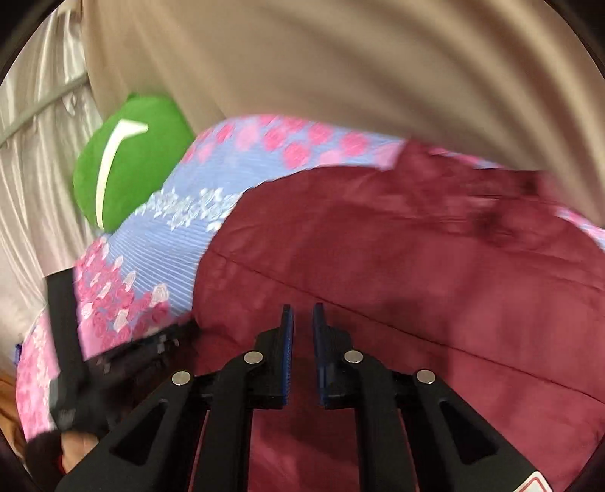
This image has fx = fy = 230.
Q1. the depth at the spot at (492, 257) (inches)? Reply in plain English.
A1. The spot at (492, 257) appears at a camera distance of 6 in.

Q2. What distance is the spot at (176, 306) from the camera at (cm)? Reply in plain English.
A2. The range from the camera to the spot at (176, 306) is 24 cm.

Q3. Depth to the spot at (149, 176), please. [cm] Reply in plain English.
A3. The distance between the lens and the spot at (149, 176) is 38 cm.

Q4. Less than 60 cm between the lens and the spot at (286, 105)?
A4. yes

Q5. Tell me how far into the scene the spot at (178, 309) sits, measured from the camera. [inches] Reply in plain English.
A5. From the viewpoint of this photo, the spot at (178, 309) is 9 in away.

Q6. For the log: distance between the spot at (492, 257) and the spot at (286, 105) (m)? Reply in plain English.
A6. The distance from the spot at (492, 257) to the spot at (286, 105) is 0.31 m.

